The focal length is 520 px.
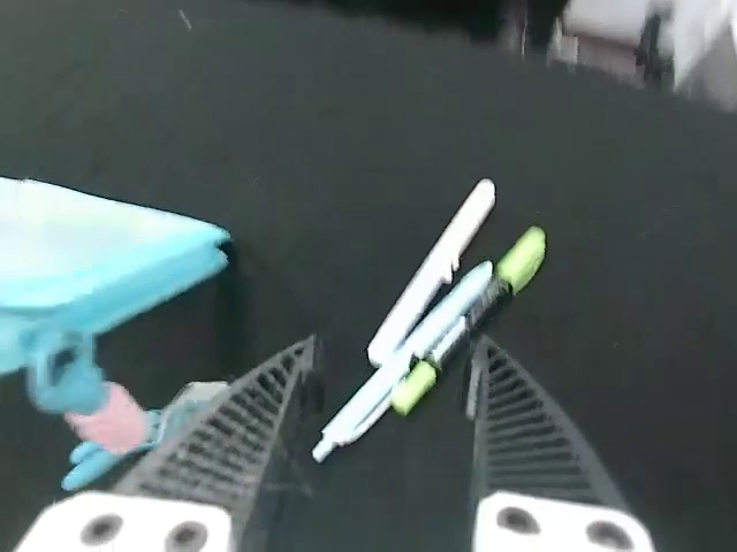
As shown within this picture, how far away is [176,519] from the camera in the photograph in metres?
0.073

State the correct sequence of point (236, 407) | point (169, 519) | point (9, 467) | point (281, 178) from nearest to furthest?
point (169, 519) < point (236, 407) < point (9, 467) < point (281, 178)

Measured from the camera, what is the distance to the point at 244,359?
0.265 meters

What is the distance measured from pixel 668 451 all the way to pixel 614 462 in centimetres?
2.9

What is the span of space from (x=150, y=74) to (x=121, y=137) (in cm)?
6.2

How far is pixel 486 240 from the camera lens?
0.312 meters

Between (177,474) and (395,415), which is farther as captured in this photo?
(395,415)

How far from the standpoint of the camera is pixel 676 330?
288 millimetres

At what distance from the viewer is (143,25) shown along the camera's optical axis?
396mm

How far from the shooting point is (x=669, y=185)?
0.345 metres

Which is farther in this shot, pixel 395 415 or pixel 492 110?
pixel 492 110

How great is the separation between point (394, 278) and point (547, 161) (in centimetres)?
14.1

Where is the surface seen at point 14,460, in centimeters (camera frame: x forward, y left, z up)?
(23.4, 16.5, -8.4)

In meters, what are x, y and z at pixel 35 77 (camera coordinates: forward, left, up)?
(0.361, 0.240, 0.139)

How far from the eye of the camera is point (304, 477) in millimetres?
238

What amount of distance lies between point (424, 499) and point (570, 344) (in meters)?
0.114

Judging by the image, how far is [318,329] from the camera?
27.6 centimetres

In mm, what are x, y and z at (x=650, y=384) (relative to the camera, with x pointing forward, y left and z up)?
(270, -140, -56)

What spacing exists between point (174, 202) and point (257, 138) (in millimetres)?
70

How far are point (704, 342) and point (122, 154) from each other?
0.360 metres

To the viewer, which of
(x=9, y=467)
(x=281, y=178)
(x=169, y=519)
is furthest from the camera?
(x=281, y=178)

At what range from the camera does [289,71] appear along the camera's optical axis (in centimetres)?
37.9

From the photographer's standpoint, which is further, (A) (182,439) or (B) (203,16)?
(B) (203,16)
